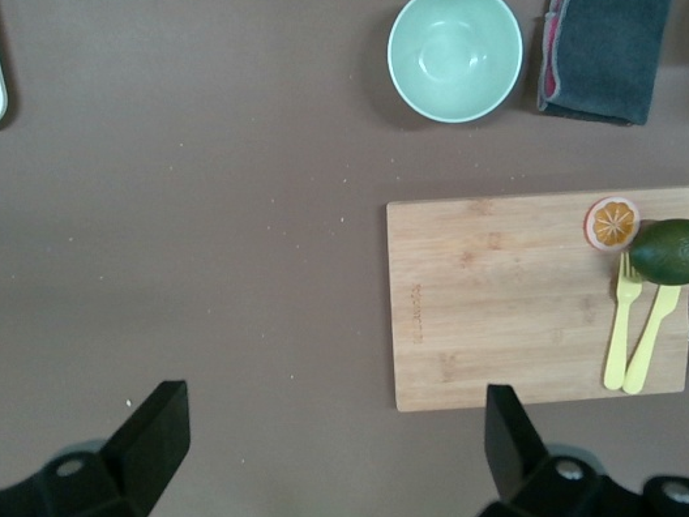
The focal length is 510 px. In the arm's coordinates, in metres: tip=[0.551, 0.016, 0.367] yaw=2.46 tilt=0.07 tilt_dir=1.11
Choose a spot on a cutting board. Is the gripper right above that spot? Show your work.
Cutting board: pixel (504, 294)
Spot straight below the gripper: (355, 203)
Gap right in the picture ≈ 0.156 m
Gap up in the picture ≈ -0.097 m
Picture right, in the arm's axes = (cos(yaw), sin(yaw)) = (cos(2.46), sin(2.46)) = (-0.777, 0.630)
Picture up, in the arm's axes = (-sin(yaw), cos(yaw)) = (-0.630, -0.777)
Move = gap right × picture right + gap up × picture up = 0.156 × (-0.777, 0.630) + (-0.097) × (-0.630, -0.777) = (-0.060, 0.174) m
Target = tip + move = (0.551, 0.016) + (-0.060, 0.174) = (0.491, 0.190) m
Length of the move = √((-0.060)² + 0.174²) = 0.184 m
Lined up (within 0.02 m)? 0.184 ≥ 0.02, so no
